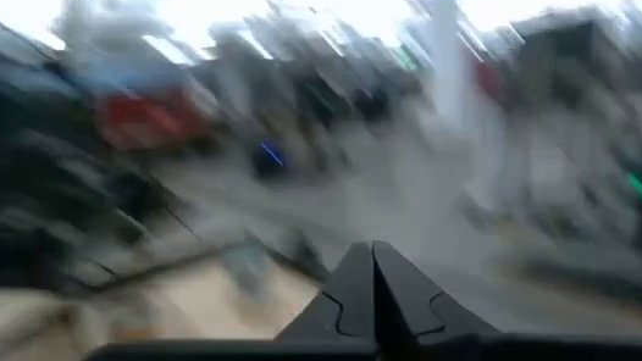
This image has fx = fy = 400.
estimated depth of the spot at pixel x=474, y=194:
10 ft.
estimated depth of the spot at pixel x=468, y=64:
10 ft.
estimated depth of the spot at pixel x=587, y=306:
6 ft.
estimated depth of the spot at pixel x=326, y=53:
13 ft.
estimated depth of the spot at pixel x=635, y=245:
7 ft.
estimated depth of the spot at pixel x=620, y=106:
7 ft.
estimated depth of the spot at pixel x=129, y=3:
12 ft.
